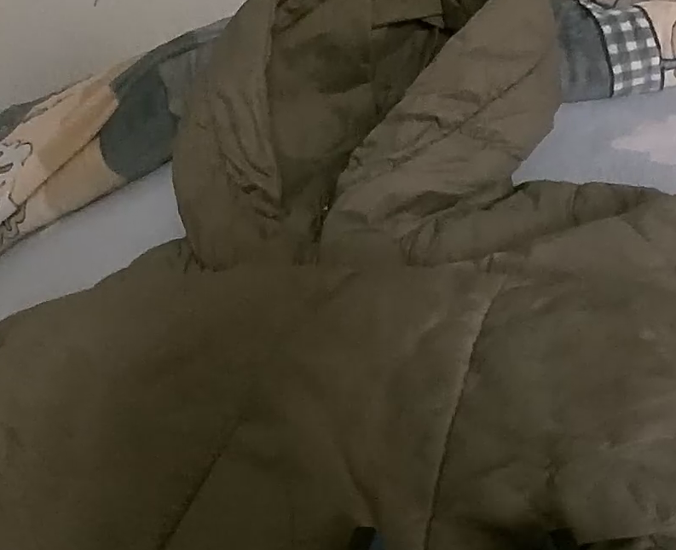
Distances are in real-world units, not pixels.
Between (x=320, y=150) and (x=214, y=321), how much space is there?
0.234m

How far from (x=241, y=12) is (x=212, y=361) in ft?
0.886

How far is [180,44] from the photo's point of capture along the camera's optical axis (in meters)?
0.559

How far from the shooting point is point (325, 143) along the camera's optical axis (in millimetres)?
414

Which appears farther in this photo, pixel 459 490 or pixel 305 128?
pixel 305 128

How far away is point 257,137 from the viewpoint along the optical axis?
0.344 meters

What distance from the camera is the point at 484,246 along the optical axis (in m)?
0.264

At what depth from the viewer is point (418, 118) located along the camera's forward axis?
0.308 m

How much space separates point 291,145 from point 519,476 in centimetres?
31.9

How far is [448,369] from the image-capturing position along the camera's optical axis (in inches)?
5.97

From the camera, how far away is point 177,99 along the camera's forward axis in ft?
1.875

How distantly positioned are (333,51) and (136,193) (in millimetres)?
311

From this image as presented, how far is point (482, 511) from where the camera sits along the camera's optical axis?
4.59 inches

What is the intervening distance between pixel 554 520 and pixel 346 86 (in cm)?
39.2

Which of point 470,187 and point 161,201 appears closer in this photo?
point 470,187

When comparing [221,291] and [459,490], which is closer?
[459,490]

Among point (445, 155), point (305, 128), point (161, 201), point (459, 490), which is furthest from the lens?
point (161, 201)

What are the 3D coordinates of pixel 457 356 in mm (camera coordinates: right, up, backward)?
(36, -25, -154)

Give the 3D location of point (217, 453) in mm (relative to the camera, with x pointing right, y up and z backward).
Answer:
(-41, -55, -160)

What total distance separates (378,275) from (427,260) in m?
0.079

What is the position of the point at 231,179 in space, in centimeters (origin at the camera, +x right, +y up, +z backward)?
(-7.4, 6.7, -35.3)

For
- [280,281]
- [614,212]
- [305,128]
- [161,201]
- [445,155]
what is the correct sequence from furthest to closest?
[161,201] > [305,128] > [445,155] > [614,212] > [280,281]

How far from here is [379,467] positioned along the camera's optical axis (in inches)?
5.48
